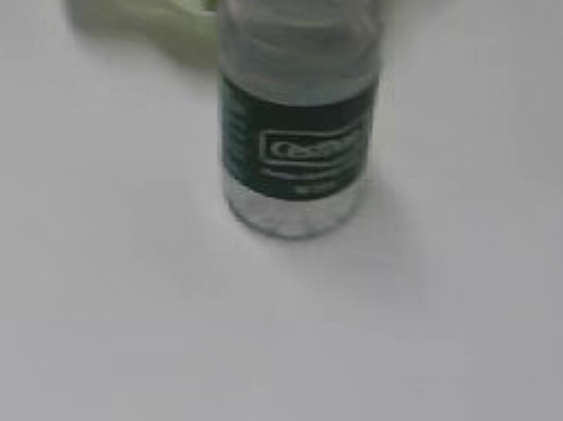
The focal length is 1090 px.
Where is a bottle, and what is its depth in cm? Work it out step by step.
Location: (298, 18)
Opposite edges: (218, 16), (380, 16)
Size in pixels = 380 - 218 = 162 px
Physical size ≈ 5.6 cm
Distance from the camera = focal length * physical size / size in pixels = 1090 * 5.6 / 162 = 37.7 cm
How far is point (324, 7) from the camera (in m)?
0.36
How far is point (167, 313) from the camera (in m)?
0.42
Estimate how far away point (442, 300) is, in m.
0.43
